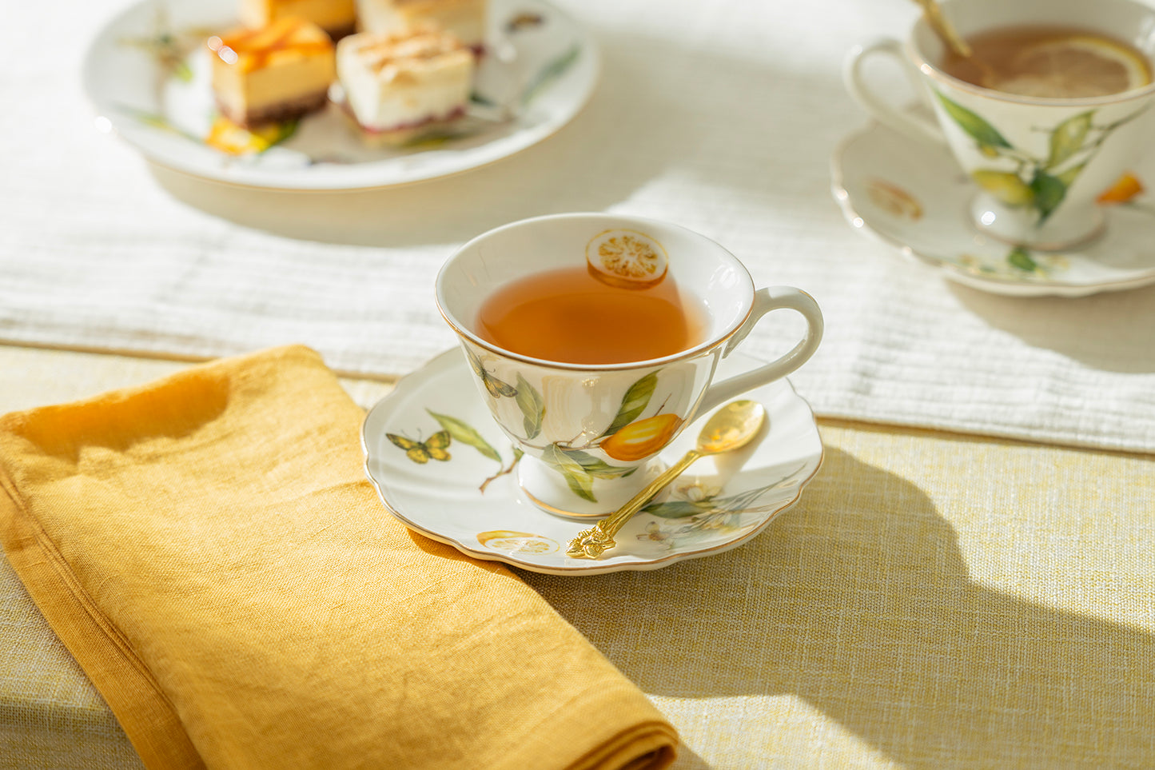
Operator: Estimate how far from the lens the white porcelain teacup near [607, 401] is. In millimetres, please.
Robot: Around 467 millimetres
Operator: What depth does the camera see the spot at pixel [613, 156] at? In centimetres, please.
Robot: Around 73 centimetres
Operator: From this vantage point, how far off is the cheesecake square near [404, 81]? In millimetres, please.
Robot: Around 713 millimetres
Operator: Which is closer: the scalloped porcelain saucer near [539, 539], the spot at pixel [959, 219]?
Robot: The scalloped porcelain saucer near [539, 539]
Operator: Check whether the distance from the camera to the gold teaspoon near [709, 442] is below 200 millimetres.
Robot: No
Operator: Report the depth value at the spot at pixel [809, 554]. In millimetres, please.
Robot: Around 499 millimetres
